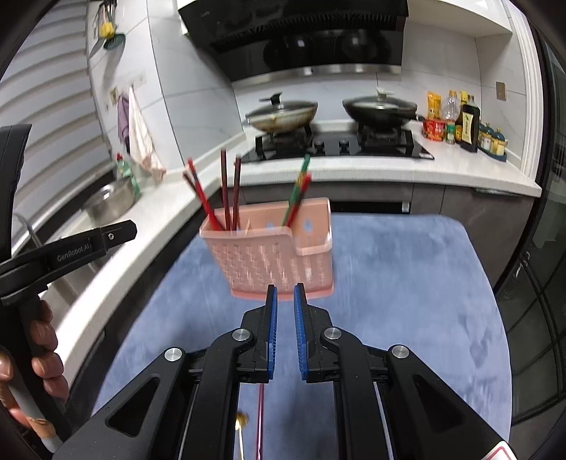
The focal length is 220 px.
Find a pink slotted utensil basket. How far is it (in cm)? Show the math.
Position in the image: (272, 255)
Edges: (213, 257), (332, 246)
Span in the image = √((332 − 213)² + (257 − 246)²) = 120 px
Physical span ≈ 18.0 cm
Distance from the camera = focal length × physical span / span in the image = 220 × 18.0 / 120 = 33.0 cm
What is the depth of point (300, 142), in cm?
88.7
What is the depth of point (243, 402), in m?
0.24
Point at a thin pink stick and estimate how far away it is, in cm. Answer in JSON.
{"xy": [261, 418], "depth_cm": 21.5}
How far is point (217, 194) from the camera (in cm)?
78.0
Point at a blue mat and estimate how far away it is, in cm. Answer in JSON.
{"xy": [407, 283], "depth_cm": 33.8}
